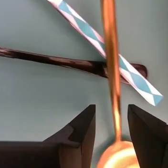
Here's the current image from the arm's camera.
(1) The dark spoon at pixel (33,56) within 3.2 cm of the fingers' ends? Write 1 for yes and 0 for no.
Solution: 0
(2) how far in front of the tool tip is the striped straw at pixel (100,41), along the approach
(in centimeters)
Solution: 1.0 cm.
